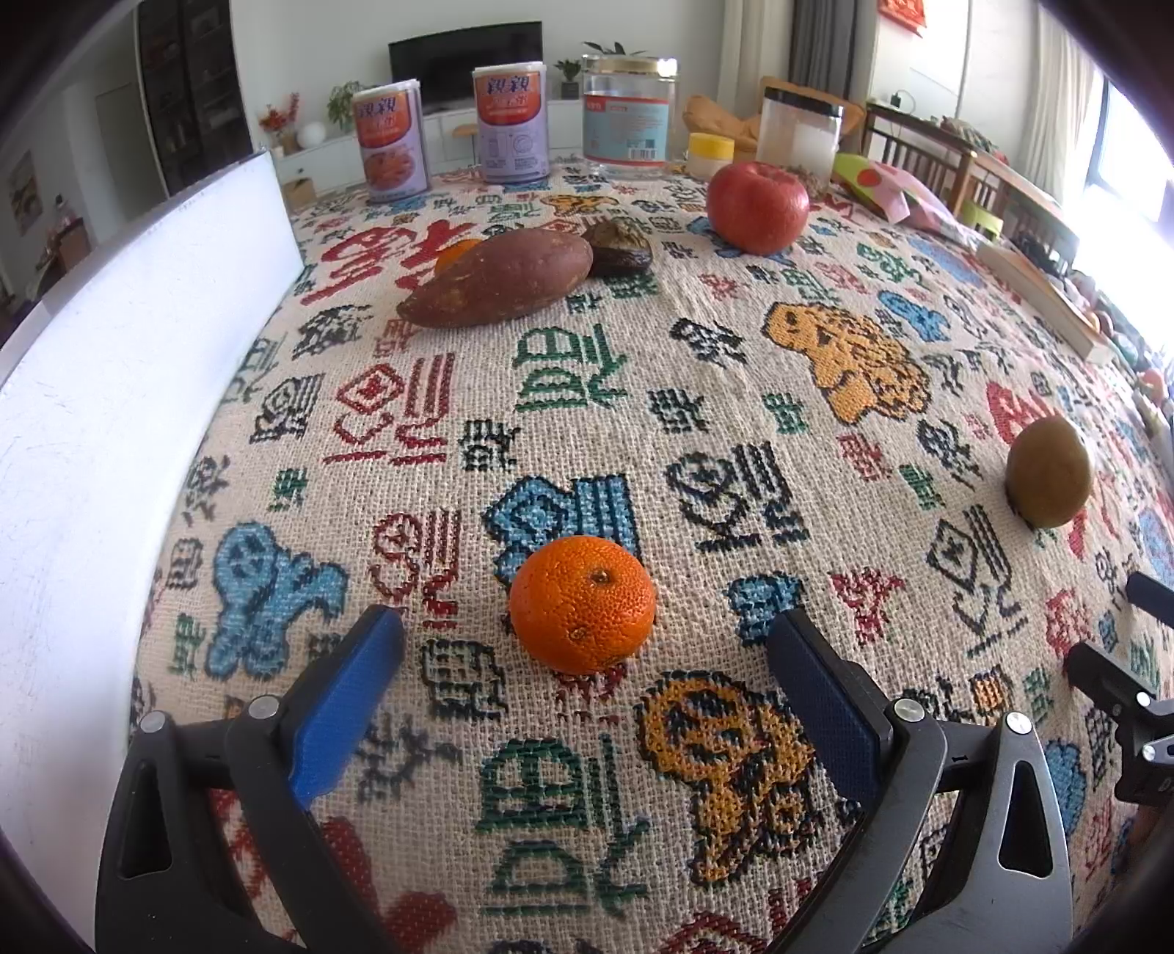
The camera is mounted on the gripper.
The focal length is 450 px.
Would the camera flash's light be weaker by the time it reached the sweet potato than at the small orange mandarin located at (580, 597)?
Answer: yes
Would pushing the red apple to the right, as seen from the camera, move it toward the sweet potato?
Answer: no
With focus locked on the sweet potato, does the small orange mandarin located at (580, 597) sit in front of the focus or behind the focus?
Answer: in front of the focus
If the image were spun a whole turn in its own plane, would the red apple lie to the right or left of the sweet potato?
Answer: right
